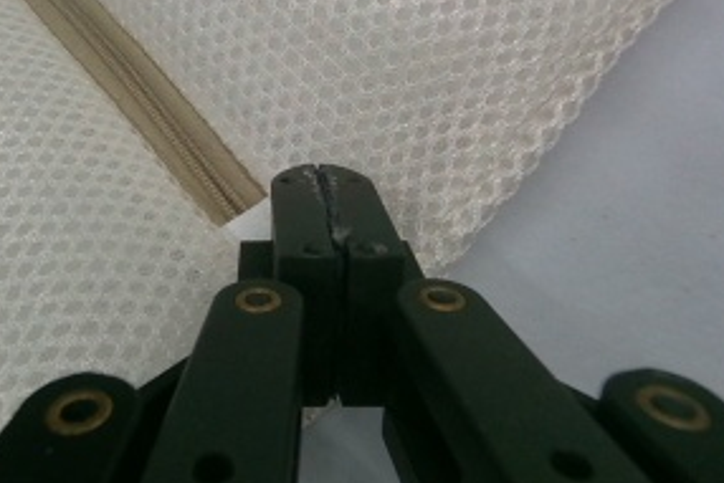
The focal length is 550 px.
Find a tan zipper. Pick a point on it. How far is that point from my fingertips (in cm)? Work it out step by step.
Where the fingertips would meet: at (328, 228), depth: about 11.2 cm
Tan zipper: at (92, 34), depth: about 13.3 cm
Ahead = object depth - fingertip depth = 13.3 - 11.2 = 2.1 cm
Right of the fingertips: about -5.5 cm
Down from the fingertips: about -4.6 cm
Straight-line distance = sqrt(ahead^2 + right^2 + down^2) = sqrt(2.1^2 + (-5.5)^2 + (-4.6)^2) = 7.5 cm
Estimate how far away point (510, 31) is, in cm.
9.3
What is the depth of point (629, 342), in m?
0.097
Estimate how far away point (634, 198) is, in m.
0.107
